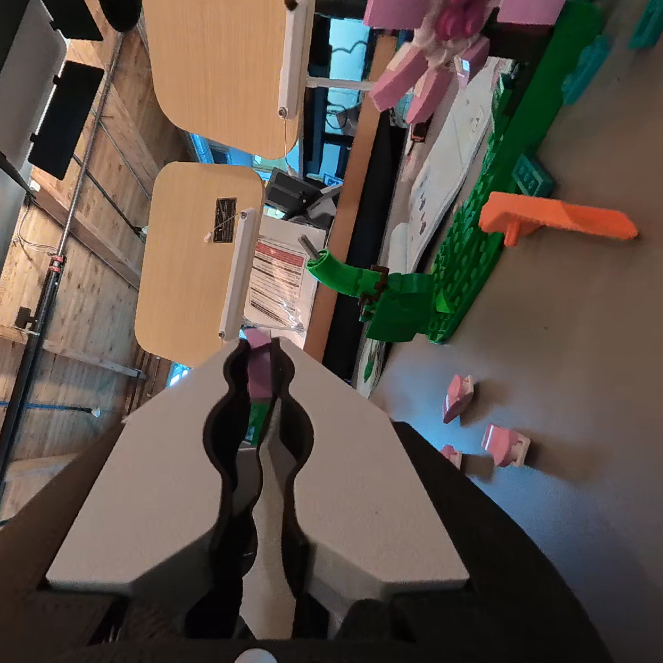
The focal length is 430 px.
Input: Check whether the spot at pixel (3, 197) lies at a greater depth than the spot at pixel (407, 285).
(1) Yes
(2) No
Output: (1)
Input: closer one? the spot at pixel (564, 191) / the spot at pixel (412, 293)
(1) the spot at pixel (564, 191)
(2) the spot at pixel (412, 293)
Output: (1)
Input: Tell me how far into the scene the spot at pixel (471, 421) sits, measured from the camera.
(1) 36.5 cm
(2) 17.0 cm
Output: (2)
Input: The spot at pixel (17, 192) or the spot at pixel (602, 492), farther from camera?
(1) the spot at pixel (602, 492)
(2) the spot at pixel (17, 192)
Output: (2)
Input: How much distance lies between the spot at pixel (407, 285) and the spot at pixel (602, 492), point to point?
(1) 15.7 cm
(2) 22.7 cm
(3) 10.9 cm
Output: (1)
